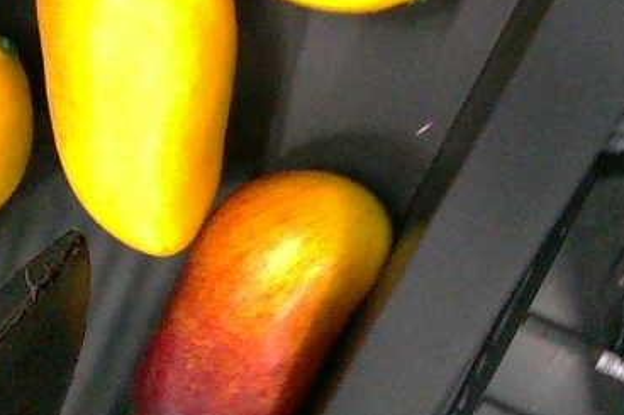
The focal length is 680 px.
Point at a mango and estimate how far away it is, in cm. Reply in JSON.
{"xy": [138, 51], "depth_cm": 19.3}
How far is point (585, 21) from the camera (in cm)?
15.8
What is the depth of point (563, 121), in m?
0.165
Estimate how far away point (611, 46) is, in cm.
15.9
